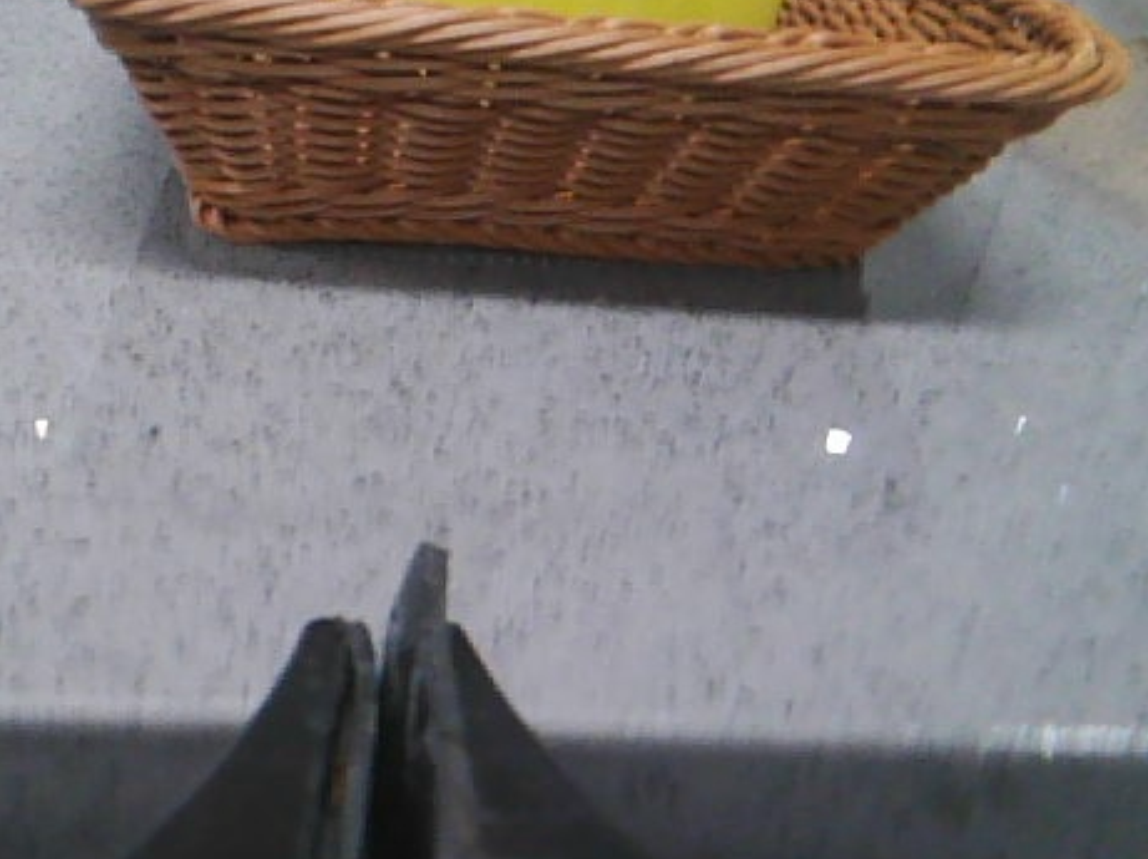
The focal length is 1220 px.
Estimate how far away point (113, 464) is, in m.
0.224
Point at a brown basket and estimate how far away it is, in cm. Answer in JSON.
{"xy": [593, 113], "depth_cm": 26.1}
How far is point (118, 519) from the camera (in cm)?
21.1
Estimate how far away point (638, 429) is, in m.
0.249
